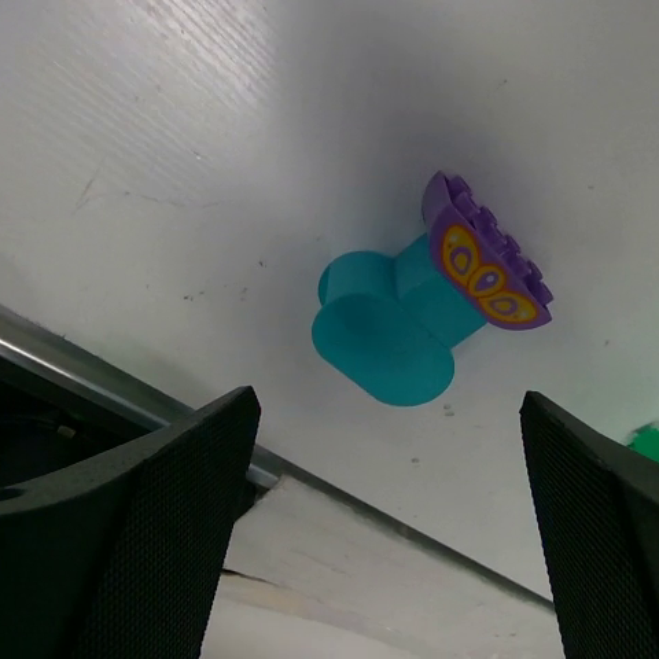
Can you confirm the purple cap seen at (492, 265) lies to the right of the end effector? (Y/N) Y
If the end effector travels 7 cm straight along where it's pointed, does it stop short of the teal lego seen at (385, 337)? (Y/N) N
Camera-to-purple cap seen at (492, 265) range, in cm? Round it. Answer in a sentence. From the lens, the purple cap seen at (492, 265) is about 19 cm away.
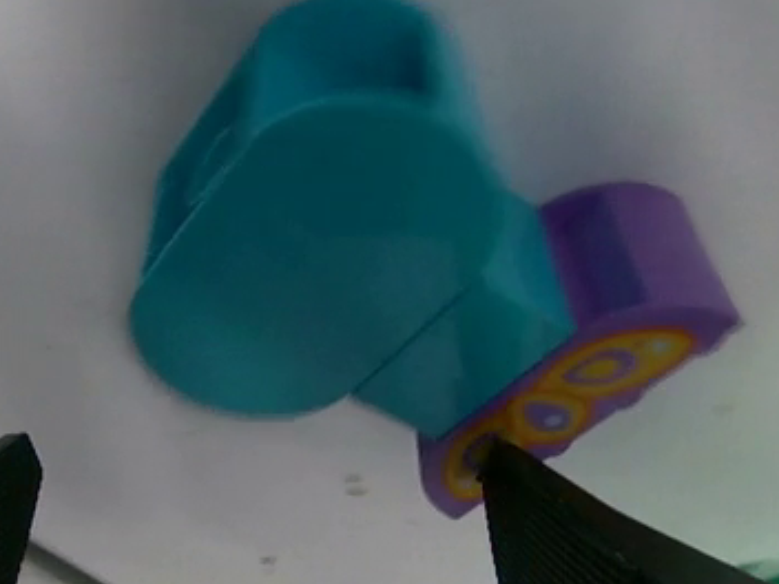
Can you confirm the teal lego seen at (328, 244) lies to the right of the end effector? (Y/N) Y
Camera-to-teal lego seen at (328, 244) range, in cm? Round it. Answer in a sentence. From the lens, the teal lego seen at (328, 244) is about 12 cm away.
